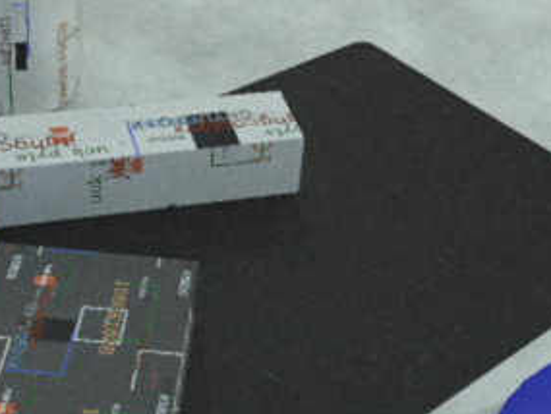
### Work out how far the jar at pixel <14, 0> is from the camera's viewpoint.
26.7 inches

### Tell me how far it is between the box at pixel <136, 157> and the point at <2, 68>.
4.5 inches

### Looking at this photo, what's the depth of the box at pixel <136, 157>?
25.4 inches

### The point at <209, 374> — depth?
22.8 inches

### What's the length of the vector from the point at <161, 399> to the jar at pixel <14, 0>?
10.5 inches

### Depth order question: does the point at <161, 399> come after the point at <530, 314> going away from the camera? Return a boolean.
False

### For this image, is the point at <524, 175> less than 58 inches away from the camera? Return a boolean.
True

### Work out which of the point at <130, 314> and the point at <2, 68> is closer to the camera.
The point at <130, 314>

